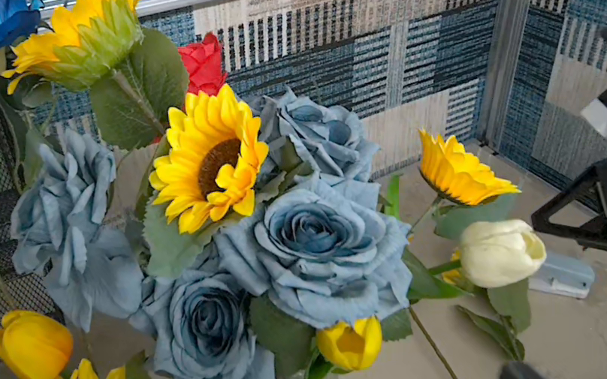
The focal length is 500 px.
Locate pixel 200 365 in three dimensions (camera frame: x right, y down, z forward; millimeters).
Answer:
(-55, 83, 275)

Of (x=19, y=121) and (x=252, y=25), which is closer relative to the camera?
(x=19, y=121)

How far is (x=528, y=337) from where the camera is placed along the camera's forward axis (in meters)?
0.66

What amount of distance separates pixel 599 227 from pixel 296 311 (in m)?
0.33

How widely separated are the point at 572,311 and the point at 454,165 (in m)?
0.45

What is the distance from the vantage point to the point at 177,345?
10.86 inches

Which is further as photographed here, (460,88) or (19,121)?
(460,88)

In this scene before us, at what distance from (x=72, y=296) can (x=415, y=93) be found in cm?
70.9

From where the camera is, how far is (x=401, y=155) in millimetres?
931

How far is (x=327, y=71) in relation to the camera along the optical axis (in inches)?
29.29

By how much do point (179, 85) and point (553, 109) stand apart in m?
0.77

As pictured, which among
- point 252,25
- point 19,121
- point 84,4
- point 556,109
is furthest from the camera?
point 556,109

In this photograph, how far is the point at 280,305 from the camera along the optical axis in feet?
0.80

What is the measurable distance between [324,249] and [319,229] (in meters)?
0.01

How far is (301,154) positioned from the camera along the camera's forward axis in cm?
28.8

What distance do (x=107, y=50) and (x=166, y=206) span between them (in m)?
0.09

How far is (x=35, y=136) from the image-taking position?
300 mm

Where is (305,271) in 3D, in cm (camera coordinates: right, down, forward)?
(-0.1, 3.3, 24.3)

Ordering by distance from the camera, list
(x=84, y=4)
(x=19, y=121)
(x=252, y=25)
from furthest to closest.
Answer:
(x=252, y=25), (x=19, y=121), (x=84, y=4)

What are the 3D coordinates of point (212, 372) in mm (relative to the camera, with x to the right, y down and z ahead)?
(-48, 85, 271)

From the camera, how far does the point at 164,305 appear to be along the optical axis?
0.932 ft

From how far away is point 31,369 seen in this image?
0.29 m
